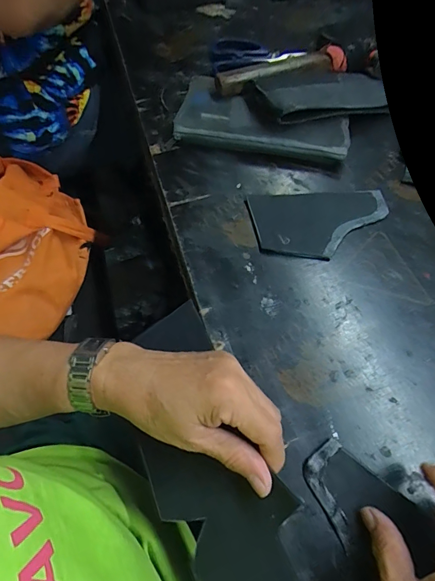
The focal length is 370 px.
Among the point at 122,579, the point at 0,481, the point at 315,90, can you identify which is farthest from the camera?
the point at 315,90

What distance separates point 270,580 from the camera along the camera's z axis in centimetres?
23.3

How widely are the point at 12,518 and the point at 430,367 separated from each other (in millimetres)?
324

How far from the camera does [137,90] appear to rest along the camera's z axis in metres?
0.502

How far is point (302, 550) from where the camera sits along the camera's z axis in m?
0.269

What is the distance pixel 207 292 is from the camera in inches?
14.18

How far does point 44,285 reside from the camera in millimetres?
545

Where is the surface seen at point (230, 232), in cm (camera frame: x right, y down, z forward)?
(1.4, -6.1, 39.2)

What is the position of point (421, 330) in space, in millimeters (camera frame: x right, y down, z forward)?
(187, 37, 341)

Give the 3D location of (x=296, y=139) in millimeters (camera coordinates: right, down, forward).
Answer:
(90, -171, 421)

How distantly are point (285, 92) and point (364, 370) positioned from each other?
0.303 meters

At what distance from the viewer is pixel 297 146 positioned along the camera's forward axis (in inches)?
16.68

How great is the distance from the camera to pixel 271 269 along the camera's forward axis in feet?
1.218

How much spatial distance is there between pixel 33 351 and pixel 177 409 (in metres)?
0.130

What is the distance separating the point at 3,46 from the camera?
0.508m

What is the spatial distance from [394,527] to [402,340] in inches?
5.93

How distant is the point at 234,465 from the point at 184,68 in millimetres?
497

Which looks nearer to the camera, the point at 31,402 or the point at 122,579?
the point at 122,579

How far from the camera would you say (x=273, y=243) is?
38.1cm

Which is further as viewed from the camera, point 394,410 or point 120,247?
point 120,247

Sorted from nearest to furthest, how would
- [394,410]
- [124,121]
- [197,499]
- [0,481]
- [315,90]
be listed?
[0,481] < [197,499] < [394,410] < [315,90] < [124,121]

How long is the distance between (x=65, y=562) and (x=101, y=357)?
12.2cm

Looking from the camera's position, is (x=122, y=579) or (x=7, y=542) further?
(x=122, y=579)
